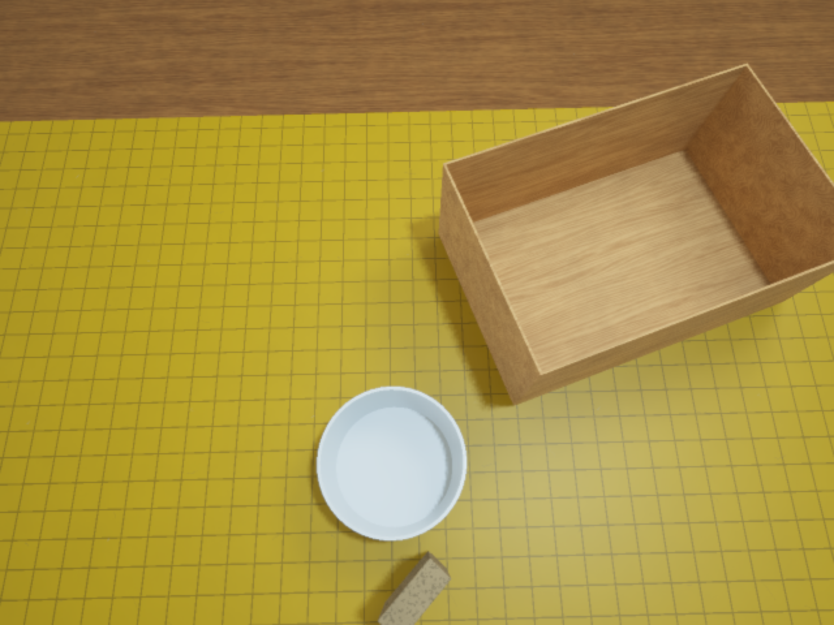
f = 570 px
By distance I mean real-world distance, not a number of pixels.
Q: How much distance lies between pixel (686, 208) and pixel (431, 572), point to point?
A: 0.541m
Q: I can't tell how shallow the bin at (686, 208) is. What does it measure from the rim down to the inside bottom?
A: 0.151m
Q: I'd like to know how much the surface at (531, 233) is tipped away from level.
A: 0 degrees
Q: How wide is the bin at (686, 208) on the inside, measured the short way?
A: 0.229m
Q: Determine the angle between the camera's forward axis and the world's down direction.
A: 19 degrees
